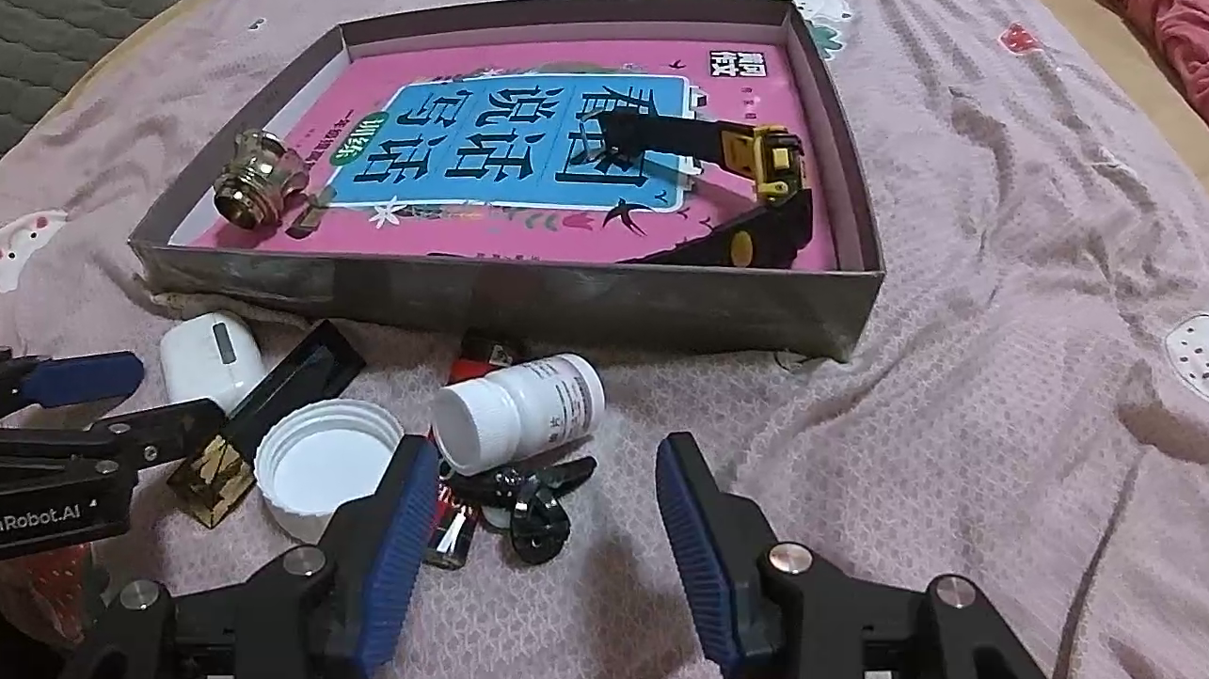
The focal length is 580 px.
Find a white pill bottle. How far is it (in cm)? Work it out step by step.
Position in the image: (517, 412)
Edges: (504, 367), (532, 455)
Size in the image = sqrt((532 - 504)^2 + (455 - 367)^2) = 92 px
True size ≈ 2.6 cm
Distance from the camera = focal length * true size / size in the image = 580 * 2.6 / 92 = 16.4 cm
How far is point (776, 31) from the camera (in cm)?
29.9
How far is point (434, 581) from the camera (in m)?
0.149
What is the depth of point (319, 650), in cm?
6.2
